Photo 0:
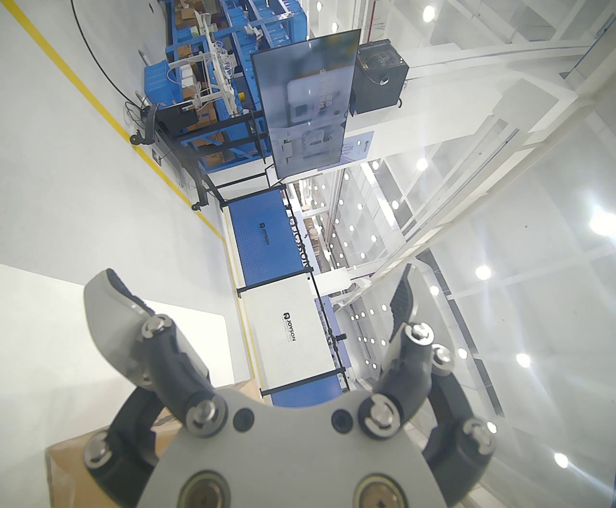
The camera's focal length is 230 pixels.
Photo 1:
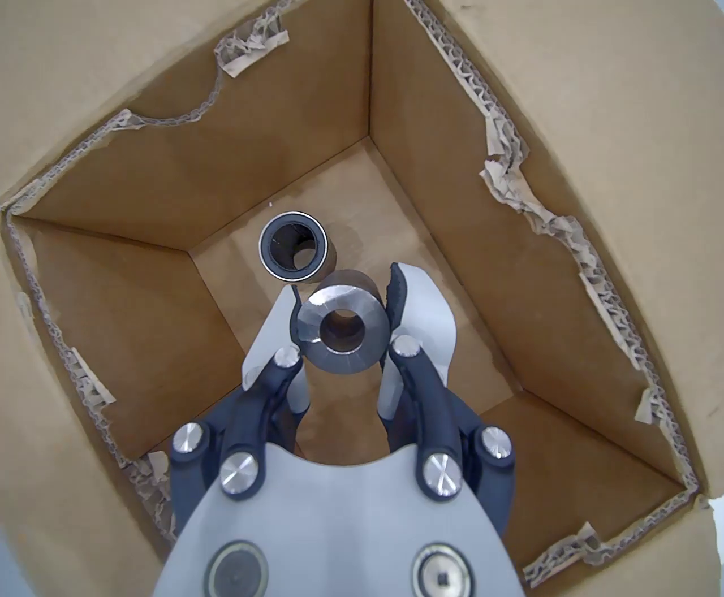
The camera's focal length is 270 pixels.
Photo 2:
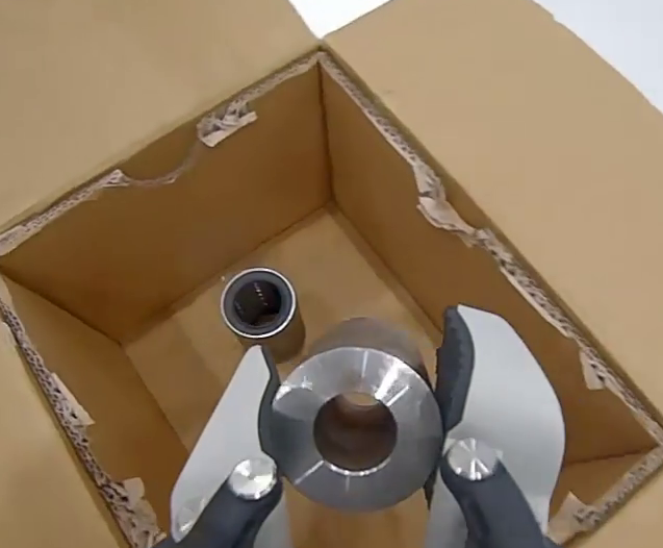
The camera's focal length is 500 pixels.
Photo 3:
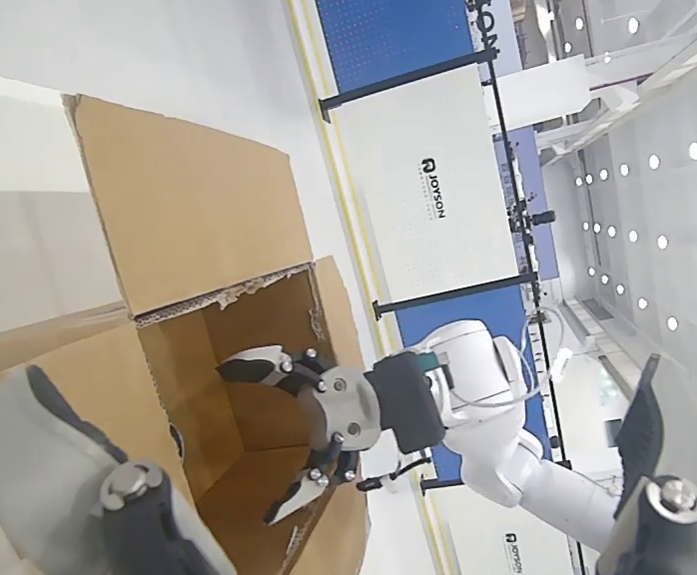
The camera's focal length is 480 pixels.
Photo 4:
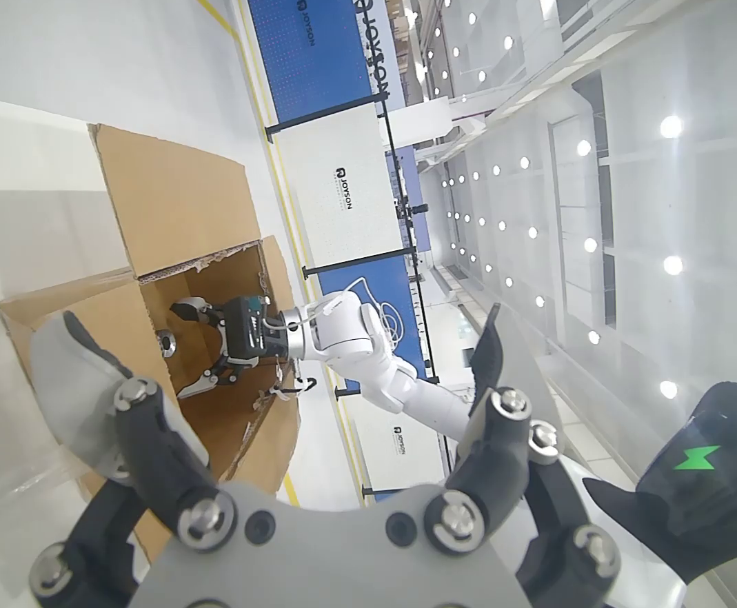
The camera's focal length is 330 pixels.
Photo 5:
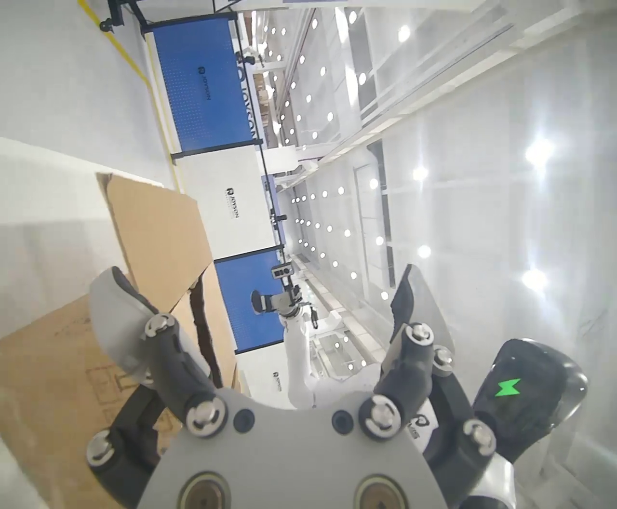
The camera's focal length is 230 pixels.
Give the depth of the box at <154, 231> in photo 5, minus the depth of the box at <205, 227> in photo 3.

-0.5 ft.

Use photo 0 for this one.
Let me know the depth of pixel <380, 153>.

12.1 ft.

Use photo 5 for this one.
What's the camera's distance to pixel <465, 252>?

14.2 ft.

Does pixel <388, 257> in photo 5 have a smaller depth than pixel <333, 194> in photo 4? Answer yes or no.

No.

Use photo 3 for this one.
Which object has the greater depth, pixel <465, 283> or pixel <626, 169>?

Pixel <626, 169>.

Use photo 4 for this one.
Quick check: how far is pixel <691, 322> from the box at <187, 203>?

18.0 ft.

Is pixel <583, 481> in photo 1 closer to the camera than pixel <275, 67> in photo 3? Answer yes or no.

Yes.

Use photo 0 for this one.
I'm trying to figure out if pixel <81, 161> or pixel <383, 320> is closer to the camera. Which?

Pixel <81, 161>.

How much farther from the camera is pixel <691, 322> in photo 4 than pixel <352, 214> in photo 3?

2.4 ft.

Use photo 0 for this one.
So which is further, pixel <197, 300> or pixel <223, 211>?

Pixel <223, 211>.

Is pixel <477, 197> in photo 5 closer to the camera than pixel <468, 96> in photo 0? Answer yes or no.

No.

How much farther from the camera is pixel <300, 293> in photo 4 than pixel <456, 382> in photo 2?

10.4 ft.

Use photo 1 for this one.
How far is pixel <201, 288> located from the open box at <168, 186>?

0.4 ft.

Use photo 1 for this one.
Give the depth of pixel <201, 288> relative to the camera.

0.8 ft.

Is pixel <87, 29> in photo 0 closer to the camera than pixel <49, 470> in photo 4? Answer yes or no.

No.

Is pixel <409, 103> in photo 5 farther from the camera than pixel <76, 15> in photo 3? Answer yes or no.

Yes.

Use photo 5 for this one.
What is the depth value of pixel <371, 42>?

14.6 ft.

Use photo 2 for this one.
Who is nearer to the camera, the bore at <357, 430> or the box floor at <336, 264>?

The bore.

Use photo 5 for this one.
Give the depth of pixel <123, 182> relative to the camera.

0.5 ft.

